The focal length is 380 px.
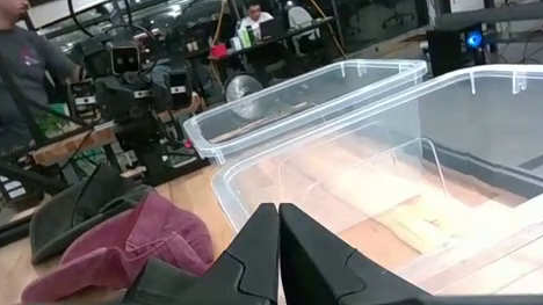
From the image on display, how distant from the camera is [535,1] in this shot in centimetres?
312.6

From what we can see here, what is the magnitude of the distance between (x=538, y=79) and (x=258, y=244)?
284 mm

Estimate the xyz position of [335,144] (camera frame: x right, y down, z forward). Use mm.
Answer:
(57, -7, 344)

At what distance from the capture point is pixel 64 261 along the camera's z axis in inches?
20.16

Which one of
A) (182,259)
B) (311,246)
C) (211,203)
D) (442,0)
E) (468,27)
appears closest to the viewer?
(311,246)

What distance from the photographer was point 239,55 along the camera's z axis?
15.305 feet

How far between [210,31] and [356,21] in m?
2.023

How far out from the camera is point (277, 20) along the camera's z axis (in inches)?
186.83

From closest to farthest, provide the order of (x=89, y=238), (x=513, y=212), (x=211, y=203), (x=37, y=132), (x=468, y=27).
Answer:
(x=513, y=212)
(x=89, y=238)
(x=211, y=203)
(x=37, y=132)
(x=468, y=27)

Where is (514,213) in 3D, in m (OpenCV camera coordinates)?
(0.107, 0.027, 0.172)

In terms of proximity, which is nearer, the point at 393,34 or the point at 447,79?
the point at 447,79

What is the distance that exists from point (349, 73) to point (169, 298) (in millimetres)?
374

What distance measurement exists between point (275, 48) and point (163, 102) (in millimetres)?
4565

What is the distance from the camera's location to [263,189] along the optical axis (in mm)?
345

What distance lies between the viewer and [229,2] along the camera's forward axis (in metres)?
4.842

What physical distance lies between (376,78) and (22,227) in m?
0.694

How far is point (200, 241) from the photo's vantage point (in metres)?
0.462

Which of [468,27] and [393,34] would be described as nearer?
[468,27]

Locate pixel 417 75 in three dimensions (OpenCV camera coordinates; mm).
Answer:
(143, -76, 384)

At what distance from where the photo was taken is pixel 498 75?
311mm

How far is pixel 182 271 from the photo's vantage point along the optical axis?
35.4 centimetres

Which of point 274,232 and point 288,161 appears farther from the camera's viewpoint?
point 288,161

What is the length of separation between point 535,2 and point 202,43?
132.95 inches
